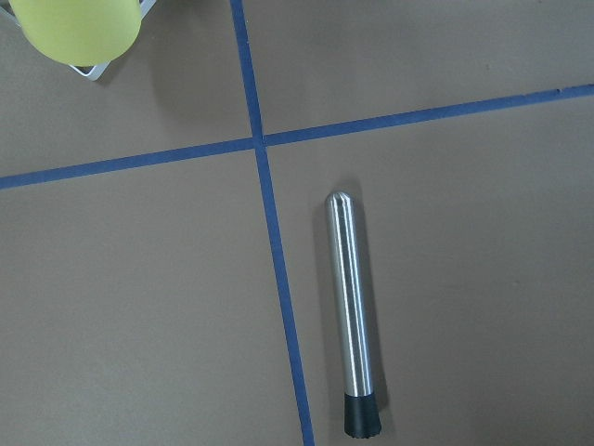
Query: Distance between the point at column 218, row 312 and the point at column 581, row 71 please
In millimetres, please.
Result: 381
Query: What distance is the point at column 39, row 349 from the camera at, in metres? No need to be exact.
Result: 0.38
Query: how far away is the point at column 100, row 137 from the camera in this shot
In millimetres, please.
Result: 366
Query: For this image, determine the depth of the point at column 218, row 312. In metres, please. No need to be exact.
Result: 0.38
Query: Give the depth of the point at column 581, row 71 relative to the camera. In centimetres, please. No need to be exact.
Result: 37
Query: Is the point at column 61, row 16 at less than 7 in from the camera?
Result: No
